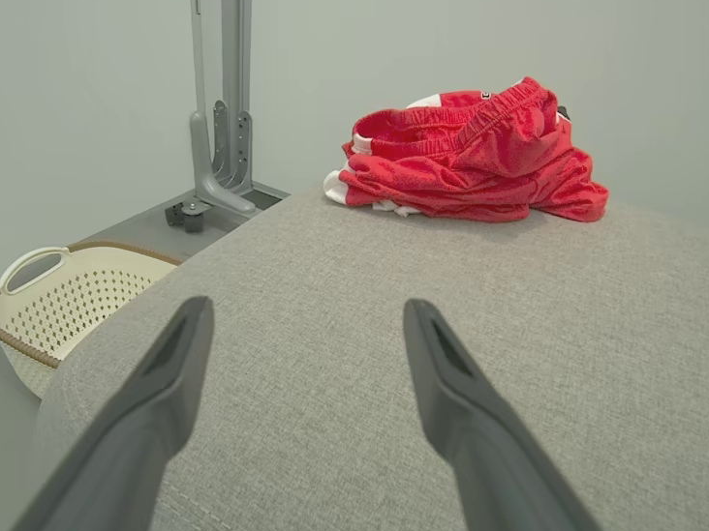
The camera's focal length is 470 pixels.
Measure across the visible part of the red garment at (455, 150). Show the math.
Actual size ~ 19.3 cm
Edges: (345, 151), (578, 149)
Size in the image = sqrt((578 - 345)**2 + (151 - 149)**2) = 233 px
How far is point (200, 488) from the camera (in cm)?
22.6
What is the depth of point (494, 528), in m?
0.06
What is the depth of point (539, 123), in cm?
32.8
